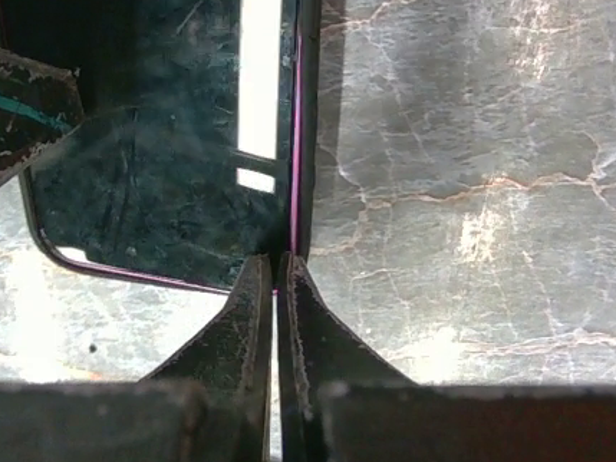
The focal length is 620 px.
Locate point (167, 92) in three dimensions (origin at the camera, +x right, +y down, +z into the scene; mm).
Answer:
(-32, -32, 139)

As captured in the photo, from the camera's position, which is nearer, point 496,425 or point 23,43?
point 496,425

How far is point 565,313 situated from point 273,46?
0.099 meters

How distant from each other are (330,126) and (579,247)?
6.6 centimetres

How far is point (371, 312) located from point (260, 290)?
0.062 m

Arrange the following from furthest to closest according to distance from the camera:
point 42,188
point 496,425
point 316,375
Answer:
point 42,188 → point 316,375 → point 496,425

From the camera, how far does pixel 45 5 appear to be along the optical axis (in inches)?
5.24

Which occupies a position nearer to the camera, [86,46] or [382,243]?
[86,46]

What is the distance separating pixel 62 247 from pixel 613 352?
0.486 ft

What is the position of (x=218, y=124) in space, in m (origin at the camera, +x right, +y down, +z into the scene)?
(-0.021, -0.025, 0.141)

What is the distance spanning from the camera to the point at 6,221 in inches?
7.02

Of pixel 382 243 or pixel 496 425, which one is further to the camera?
pixel 382 243

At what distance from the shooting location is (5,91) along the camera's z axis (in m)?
0.116

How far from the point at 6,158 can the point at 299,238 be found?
69 mm

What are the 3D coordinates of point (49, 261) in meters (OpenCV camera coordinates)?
(-0.078, 0.009, 0.183)

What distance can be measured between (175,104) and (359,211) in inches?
2.06

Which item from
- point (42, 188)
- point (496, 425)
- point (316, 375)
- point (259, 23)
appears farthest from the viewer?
point (42, 188)

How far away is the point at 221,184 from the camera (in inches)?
5.84

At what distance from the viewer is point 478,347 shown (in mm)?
171

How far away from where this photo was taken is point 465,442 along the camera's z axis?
0.033 meters

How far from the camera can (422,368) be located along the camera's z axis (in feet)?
0.579

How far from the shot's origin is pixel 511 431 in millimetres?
34

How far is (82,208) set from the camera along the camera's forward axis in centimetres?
15.9
